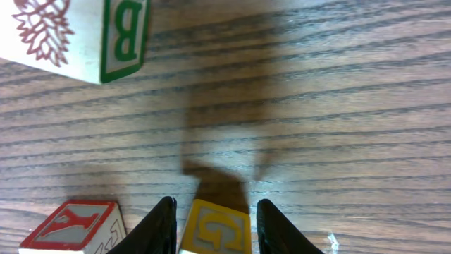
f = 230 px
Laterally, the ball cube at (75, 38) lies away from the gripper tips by 39 mm to the left.
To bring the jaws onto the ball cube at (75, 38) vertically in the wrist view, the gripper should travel 67 mm up.
